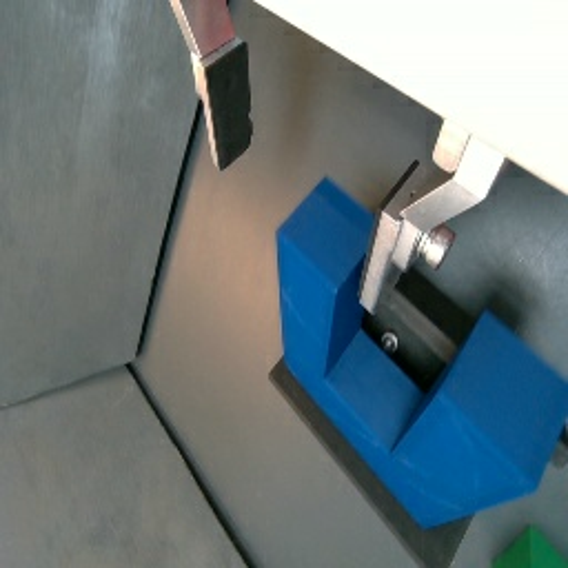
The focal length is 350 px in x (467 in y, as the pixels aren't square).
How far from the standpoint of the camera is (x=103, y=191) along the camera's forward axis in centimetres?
28.8

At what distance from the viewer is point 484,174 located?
3.38 inches

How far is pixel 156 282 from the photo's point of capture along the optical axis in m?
0.338

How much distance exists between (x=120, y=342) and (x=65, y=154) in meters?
0.141

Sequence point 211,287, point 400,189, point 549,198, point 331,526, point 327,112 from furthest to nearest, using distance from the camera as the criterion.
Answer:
point 211,287
point 331,526
point 327,112
point 549,198
point 400,189

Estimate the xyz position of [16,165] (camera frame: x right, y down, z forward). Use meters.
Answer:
(-0.209, -0.071, 0.275)

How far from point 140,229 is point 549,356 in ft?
0.960

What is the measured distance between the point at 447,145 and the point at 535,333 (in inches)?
4.57

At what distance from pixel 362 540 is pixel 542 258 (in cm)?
17.0

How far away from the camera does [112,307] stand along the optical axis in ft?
1.081

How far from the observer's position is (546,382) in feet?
0.343

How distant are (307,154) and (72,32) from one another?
18.1 centimetres

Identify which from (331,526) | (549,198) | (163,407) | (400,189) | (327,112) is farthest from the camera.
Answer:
(163,407)

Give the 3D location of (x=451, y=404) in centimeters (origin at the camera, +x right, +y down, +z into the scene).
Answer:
(5.2, 2.7, 10.3)

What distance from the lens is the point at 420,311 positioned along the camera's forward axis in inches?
5.92

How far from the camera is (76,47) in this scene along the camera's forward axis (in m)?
0.247

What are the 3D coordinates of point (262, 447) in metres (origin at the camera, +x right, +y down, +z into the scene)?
(-0.012, 0.098, 0.276)

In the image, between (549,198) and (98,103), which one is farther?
(98,103)

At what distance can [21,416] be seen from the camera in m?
0.361

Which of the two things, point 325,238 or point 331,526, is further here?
point 331,526

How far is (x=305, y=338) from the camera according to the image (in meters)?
0.165

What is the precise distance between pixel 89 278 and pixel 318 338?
252 mm

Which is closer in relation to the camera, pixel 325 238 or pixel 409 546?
pixel 325 238
